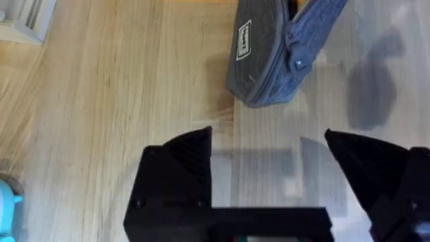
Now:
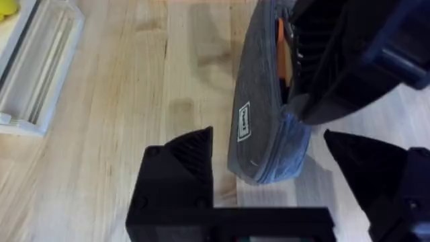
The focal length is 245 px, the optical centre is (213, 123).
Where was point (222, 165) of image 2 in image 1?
[221, 83]
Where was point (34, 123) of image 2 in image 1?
[31, 28]
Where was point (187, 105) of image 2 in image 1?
[188, 20]
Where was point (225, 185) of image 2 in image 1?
[222, 102]
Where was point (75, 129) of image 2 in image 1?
[73, 39]
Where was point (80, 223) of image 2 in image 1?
[80, 129]
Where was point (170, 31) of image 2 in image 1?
out of view
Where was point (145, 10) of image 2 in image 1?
out of view
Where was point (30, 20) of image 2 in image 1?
out of view
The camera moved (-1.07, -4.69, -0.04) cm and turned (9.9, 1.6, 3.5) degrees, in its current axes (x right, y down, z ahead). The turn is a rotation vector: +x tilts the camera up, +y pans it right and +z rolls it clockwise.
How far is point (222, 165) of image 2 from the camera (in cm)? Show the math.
Match in image 1: (221, 83)
Lens distortion: small
Corrected for the turn = (221, 83) rotated by (-9.9, -1.6, -3.5) degrees = (213, 125)
Shift in y = 125 − 165 = -40 px
Pixels from centre = 125 − 123 = 2 px
Depth = (focal length × move down − pixels from centre × move ahead) / shift = (245 × (-4.69) − 2 × (-0.04)) / (-40) = (-1149.05 − (-0.08)) / (-40) = -1148.97 / (-40) = 28.7 cm
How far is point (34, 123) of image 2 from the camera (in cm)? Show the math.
Match in image 1: (31, 28)
Lens distortion: small
Corrected for the turn = (31, 28) rotated by (-9.9, -1.6, -3.5) degrees = (25, 84)
Shift in y = 84 − 123 = -39 px
Pixels from centre = 84 − 123 = -39 px
Depth = (focal length × move down − pixels from centre × move ahead) / shift = (245 × (-4.69) − (-39) × (-0.04)) / (-39) = (-1149.05 − 1.56) / (-39) = -1150.61 / (-39) = 29.5 cm
